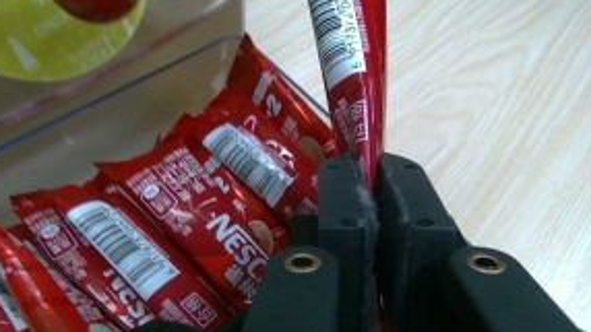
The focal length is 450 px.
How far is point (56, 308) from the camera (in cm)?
10.8
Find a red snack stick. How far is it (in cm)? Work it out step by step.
Pixel: (257, 81)
Edges: (266, 115), (296, 89)
Apparent size = √((296 − 266)² + (115 − 89)²) = 40 px
Real size ≈ 1.4 cm
Depth = focal length × real size / apparent size = 450 × 1.4 / 40 = 15.8 cm
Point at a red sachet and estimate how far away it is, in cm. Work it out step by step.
Pixel: (164, 178)
Edges: (170, 236), (218, 190)
Apparent size = √((218 − 170)² + (236 − 190)²) = 66 px
Real size ≈ 2.1 cm
Depth = focal length × real size / apparent size = 450 × 2.1 / 66 = 14.3 cm
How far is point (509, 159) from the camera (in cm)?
26.1
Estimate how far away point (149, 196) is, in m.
0.142
